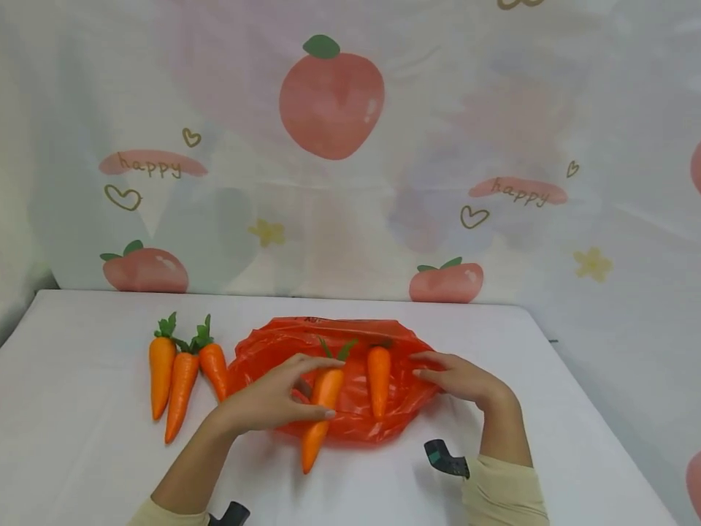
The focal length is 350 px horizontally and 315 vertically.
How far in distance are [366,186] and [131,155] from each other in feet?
1.223

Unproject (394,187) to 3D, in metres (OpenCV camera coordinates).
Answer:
(0.073, -0.143, 0.606)

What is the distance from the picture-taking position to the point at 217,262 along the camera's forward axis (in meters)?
0.667

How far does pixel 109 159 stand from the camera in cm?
51.7

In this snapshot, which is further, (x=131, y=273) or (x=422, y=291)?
(x=422, y=291)

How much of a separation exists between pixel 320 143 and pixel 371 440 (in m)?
0.480

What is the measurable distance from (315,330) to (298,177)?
28.0 centimetres

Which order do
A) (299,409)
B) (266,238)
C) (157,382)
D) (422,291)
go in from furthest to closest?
(422,291), (266,238), (157,382), (299,409)

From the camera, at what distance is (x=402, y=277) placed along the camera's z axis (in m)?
0.738

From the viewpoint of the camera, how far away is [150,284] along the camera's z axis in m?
0.673

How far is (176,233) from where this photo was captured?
0.620m

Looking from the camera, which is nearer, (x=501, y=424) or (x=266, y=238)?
(x=501, y=424)

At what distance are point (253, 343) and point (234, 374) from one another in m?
0.054

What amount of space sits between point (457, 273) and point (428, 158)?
0.284 metres

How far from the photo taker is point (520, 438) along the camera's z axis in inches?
17.26

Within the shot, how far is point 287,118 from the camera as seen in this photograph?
1.591 feet

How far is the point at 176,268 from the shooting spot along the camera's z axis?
663 millimetres

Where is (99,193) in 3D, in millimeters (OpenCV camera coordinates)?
(-412, -128, 545)

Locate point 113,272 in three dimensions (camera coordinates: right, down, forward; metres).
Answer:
(-0.460, 0.021, 0.645)

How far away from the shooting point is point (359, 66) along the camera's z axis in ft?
1.535

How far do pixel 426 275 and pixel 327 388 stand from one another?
372 millimetres

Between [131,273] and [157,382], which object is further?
[131,273]

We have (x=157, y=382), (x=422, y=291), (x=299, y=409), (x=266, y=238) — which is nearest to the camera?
(x=299, y=409)
